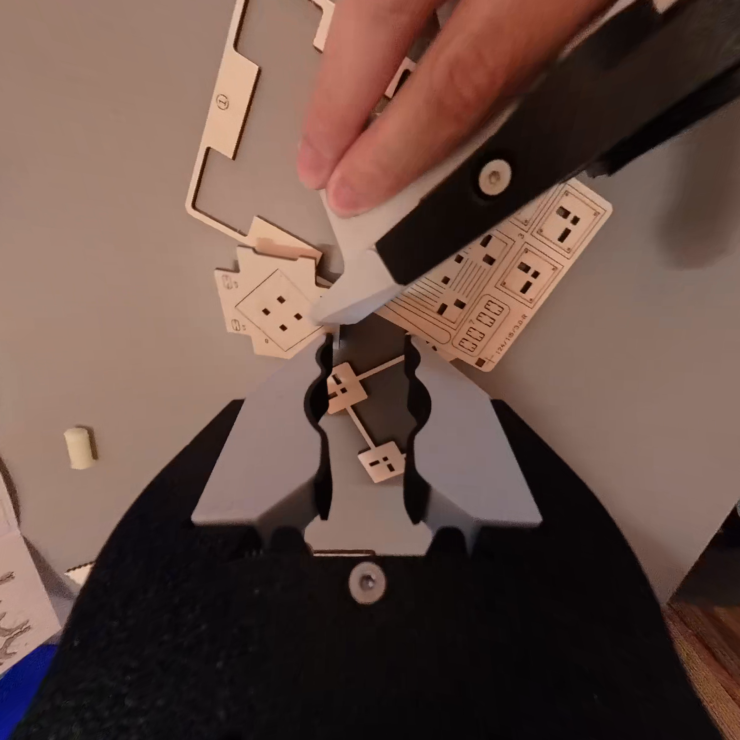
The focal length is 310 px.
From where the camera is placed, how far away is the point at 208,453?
0.077 meters

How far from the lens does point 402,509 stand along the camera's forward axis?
0.218m

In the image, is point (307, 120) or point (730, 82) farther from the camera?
point (307, 120)

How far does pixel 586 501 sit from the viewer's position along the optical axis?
0.219 feet

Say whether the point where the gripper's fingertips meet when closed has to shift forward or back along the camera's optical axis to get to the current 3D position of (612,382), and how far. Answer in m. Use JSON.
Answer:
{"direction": "forward", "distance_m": 0.025}

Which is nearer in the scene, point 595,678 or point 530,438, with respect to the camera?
point 595,678

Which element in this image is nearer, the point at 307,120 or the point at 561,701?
the point at 561,701

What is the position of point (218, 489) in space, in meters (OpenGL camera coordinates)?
(-0.033, -0.026, -0.068)

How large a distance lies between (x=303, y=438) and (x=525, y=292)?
5.16 inches

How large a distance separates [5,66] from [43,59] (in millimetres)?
15

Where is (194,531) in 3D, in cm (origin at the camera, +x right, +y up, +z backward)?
(-3.4, -3.2, -6.1)

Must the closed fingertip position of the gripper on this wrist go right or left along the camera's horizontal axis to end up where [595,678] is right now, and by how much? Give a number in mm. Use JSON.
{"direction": "right", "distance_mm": 30}

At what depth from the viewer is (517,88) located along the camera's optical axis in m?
0.065

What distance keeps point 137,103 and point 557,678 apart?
20.4 centimetres

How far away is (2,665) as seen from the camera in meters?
0.217

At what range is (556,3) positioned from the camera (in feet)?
0.174

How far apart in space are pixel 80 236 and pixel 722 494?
1.351 ft

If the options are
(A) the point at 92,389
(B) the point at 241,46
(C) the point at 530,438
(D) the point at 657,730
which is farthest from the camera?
(A) the point at 92,389

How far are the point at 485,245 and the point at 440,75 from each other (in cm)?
8.9

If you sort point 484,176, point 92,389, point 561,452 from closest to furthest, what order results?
point 484,176
point 92,389
point 561,452

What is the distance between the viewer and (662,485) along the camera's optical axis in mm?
211

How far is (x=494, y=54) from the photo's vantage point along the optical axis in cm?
5.9

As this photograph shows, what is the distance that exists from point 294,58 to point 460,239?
111 millimetres

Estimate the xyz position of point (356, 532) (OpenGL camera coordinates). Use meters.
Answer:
(-0.010, -0.118, -0.227)

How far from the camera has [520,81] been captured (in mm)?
63

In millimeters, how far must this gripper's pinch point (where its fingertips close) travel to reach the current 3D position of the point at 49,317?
163

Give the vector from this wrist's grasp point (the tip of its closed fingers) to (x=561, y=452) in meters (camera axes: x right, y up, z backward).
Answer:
(0.123, -0.067, -0.046)
